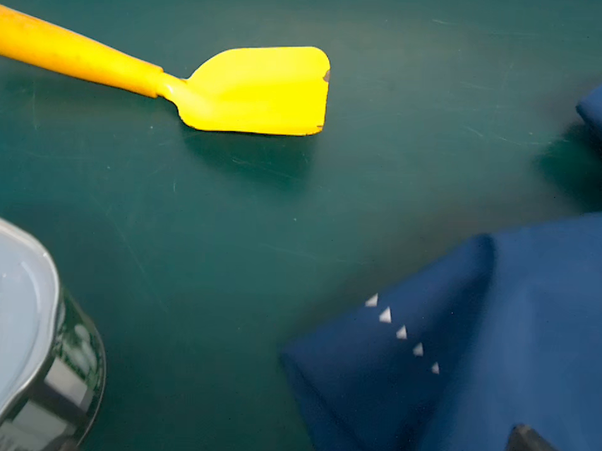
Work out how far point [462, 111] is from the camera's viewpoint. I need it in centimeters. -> 28.4 cm.
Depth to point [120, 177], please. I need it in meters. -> 0.219 m.
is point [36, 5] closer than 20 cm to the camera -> No.
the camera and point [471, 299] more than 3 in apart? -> Yes.
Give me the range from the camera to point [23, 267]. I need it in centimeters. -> 12.5 cm.
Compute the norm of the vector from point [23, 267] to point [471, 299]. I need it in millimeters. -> 151 mm.
